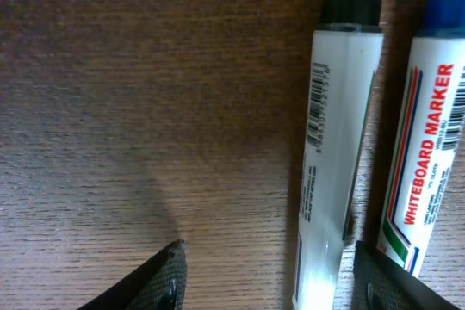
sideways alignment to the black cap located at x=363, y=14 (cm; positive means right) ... 2.1
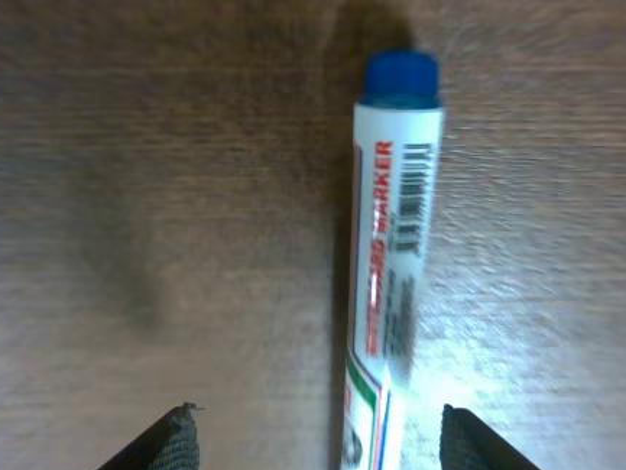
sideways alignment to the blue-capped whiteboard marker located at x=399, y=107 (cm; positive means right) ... 1.3
